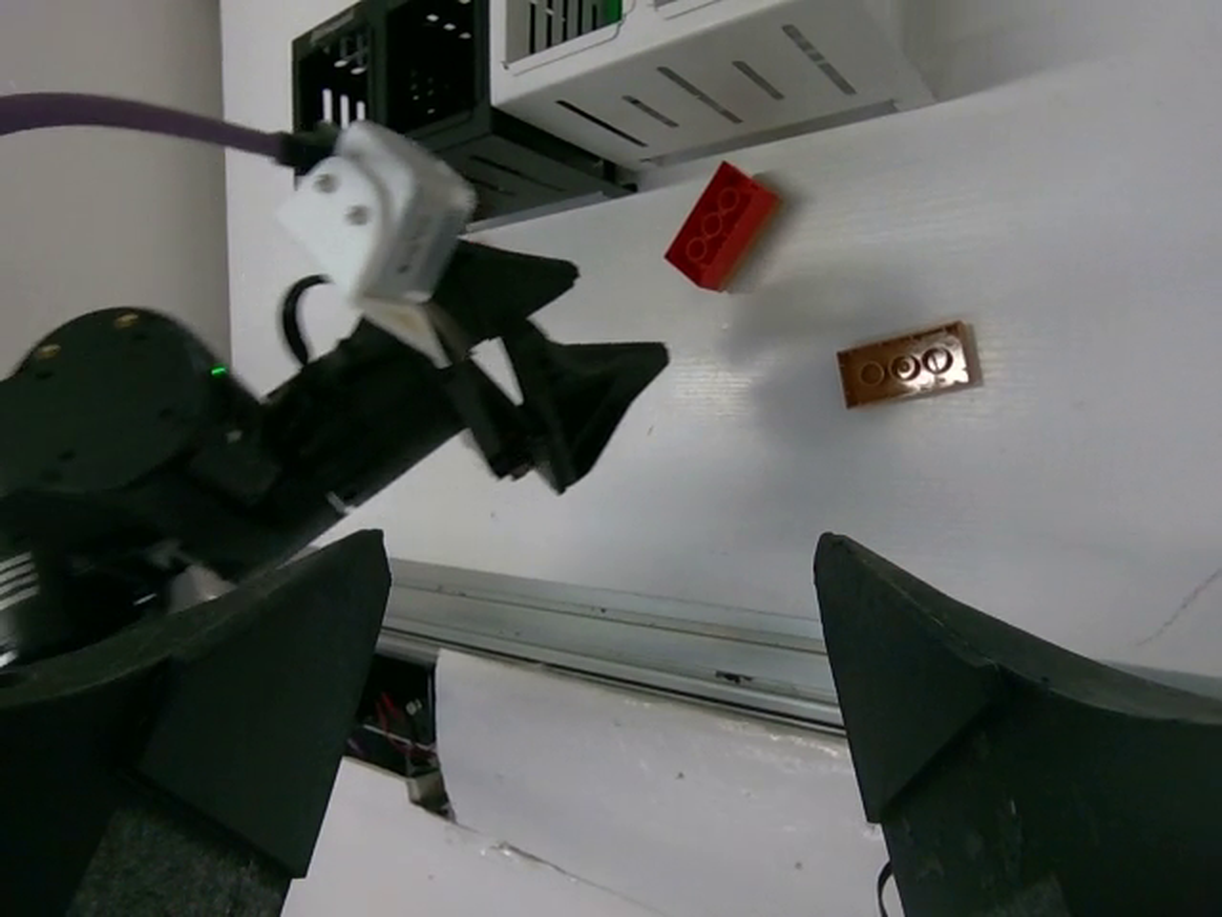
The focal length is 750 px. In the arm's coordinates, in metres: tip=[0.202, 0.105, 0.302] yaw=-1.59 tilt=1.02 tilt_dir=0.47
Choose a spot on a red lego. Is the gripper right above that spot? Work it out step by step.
Red lego: pixel (736, 205)
Spot straight below the gripper: (968, 485)
Gap right in the picture ≈ -0.112 m
Gap up in the picture ≈ 0.152 m
Picture right, in the arm's axes = (cos(yaw), sin(yaw)) = (cos(-1.59), sin(-1.59)) = (-0.019, -1.000)
Picture up, in the arm's axes = (-sin(yaw), cos(yaw)) = (1.000, -0.019)
Move = gap right × picture right + gap up × picture up = -0.112 × (-0.019, -1.000) + 0.152 × (1.000, -0.019) = (0.154, 0.109) m
New position = tip + move = (0.202, 0.105) + (0.154, 0.109) = (0.356, 0.214) m
Distance to move = √(0.154² + 0.109²) = 0.189 m
Lined up (within 0.02 m)? 0.189 ≥ 0.02, so no
